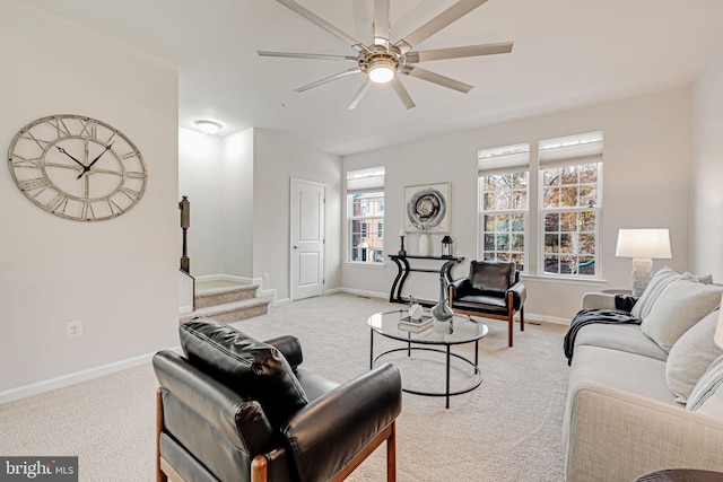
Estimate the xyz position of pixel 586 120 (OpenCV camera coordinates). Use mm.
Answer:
(2768, -1485, 4090)

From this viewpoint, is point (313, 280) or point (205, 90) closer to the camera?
point (205, 90)

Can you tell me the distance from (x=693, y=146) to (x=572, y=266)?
1.74 m

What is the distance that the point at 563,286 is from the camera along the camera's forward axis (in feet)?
14.1

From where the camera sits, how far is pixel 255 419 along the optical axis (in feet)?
3.12

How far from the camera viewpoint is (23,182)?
2406 millimetres

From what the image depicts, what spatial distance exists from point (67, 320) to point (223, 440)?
240 centimetres

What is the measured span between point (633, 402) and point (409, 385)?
170 cm

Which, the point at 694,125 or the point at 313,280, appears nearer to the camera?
the point at 694,125

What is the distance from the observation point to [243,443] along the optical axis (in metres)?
0.95

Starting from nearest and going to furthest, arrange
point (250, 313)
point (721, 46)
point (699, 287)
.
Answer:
1. point (699, 287)
2. point (721, 46)
3. point (250, 313)

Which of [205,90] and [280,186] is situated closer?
[205,90]

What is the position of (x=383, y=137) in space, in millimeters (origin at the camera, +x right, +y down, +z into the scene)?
(358, -1690, 5414)

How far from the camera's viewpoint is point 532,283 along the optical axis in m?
4.52

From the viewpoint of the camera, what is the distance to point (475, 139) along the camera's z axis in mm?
4969

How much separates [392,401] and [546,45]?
3.01 meters

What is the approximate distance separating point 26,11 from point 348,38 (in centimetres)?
240

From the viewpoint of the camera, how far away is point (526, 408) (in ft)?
7.39

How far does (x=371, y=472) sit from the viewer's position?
5.51ft

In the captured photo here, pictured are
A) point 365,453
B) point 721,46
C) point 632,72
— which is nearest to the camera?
point 365,453

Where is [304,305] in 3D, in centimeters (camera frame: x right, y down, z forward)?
(-93, 105, 542)

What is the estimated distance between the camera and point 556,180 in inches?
174

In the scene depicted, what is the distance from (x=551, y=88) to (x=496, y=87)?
0.60 meters
